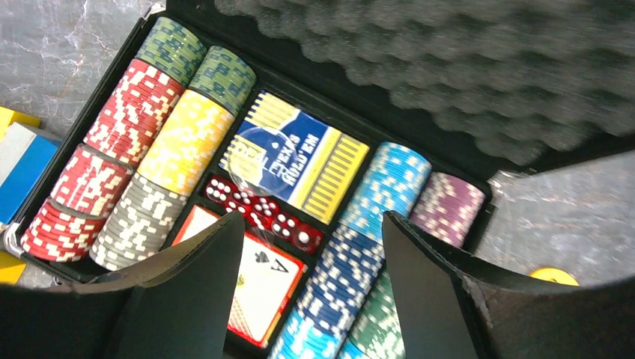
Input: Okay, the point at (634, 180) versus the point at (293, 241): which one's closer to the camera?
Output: The point at (293, 241)
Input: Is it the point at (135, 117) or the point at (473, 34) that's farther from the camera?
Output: The point at (135, 117)
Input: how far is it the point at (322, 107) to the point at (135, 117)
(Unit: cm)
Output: ~12.9 cm
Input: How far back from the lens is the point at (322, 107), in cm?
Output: ~23.4 cm
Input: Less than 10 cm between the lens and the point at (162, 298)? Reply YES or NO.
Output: YES
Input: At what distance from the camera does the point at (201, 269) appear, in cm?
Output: ~9.3 cm
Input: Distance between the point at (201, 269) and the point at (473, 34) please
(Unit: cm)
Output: ~15.1 cm
